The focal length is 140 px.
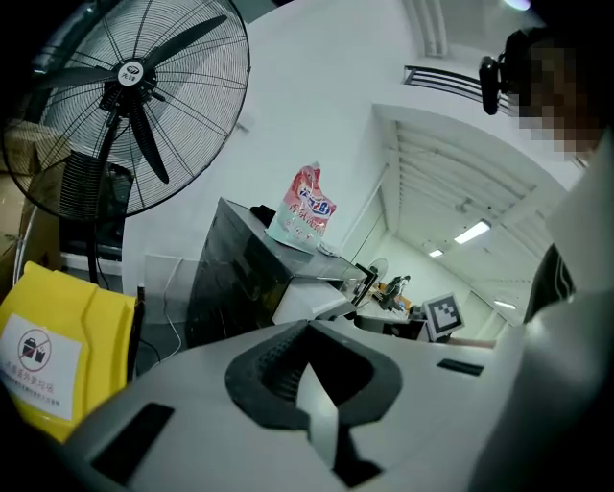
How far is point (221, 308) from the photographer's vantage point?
0.370 m

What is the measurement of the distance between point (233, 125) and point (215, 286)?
593 millimetres

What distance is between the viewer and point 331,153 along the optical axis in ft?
3.694

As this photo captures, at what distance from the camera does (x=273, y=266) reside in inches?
10.36

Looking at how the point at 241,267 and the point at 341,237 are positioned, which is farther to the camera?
the point at 341,237

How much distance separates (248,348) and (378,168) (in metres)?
2.492

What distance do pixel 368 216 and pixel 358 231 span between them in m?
0.440

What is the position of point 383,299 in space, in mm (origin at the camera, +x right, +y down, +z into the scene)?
(2529, 1679, 4262)

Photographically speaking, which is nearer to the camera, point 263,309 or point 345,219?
point 263,309

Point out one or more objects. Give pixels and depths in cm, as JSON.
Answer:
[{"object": "drawer", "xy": [312, 299], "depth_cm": 24.9}]

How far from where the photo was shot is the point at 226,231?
0.412m

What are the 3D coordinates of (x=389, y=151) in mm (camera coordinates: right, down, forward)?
(1240, -1440, 1752)

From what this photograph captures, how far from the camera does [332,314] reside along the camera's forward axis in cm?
23.5

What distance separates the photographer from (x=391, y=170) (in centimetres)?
220.5

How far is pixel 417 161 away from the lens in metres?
1.734

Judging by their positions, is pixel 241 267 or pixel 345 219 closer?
pixel 241 267

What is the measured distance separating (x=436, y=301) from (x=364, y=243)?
3.858 metres

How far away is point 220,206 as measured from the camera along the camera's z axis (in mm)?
496
